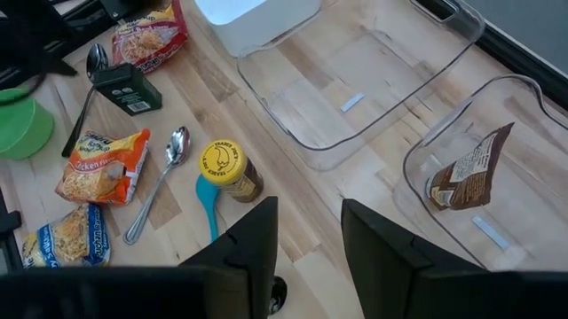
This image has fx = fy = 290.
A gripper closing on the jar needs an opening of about 42 millimeters.
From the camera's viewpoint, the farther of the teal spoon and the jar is the teal spoon.
